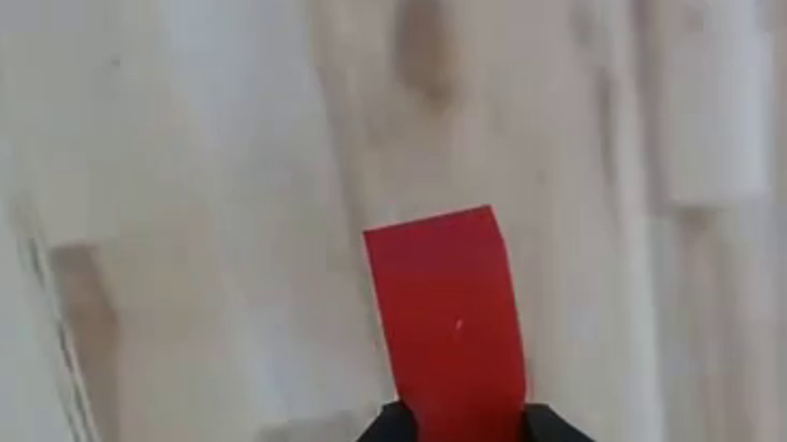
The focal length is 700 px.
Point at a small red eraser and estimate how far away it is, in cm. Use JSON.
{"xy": [440, 258], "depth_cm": 9.2}
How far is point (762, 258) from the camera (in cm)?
23.0
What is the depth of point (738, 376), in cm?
23.6
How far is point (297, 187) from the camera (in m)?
0.19
